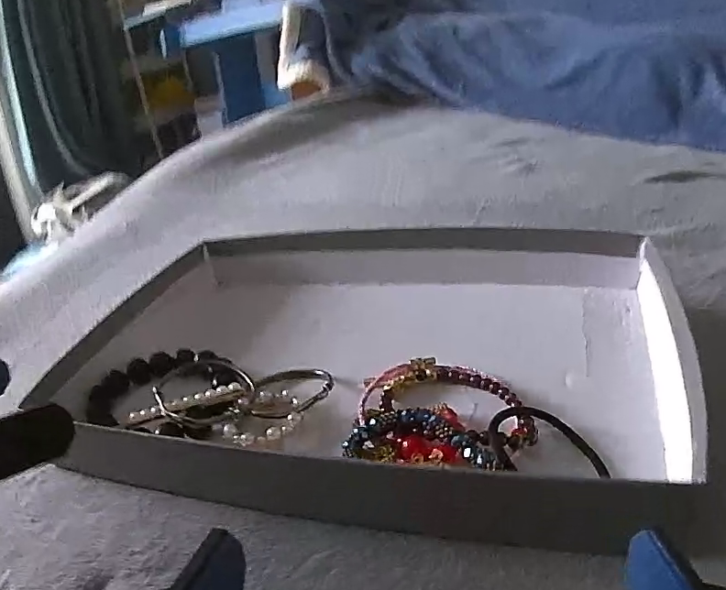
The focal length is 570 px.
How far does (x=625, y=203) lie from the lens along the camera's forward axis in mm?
451

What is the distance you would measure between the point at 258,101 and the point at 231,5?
21.12 inches

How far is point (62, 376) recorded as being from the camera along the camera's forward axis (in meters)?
0.267

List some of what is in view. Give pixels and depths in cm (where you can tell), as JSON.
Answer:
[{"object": "pearl strand", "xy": [256, 404]}, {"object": "black bead bracelet", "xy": [137, 376]}, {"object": "blue duvet", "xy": [714, 56], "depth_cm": 70.8}, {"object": "shallow grey box", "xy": [402, 505], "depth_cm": 17.4}]

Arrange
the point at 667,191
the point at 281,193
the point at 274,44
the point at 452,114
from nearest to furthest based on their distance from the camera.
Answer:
the point at 667,191 → the point at 281,193 → the point at 452,114 → the point at 274,44

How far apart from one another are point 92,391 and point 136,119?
2065mm

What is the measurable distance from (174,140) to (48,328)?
1.961 m

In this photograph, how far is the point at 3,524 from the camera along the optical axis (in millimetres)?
214

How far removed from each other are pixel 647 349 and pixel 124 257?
442 millimetres

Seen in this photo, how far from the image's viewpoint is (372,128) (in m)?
0.850

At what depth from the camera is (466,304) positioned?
31.7 centimetres

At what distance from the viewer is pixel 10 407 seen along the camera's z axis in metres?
0.305

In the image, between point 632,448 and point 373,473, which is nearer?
point 373,473

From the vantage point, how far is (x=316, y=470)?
6.94 inches

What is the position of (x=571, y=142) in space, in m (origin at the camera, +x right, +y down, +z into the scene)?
(0.266, -0.209, 0.692)

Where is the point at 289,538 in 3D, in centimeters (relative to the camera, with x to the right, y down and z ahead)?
(-2.8, 8.6, 18.9)

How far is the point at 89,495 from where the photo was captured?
0.225m

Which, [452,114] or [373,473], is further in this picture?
[452,114]
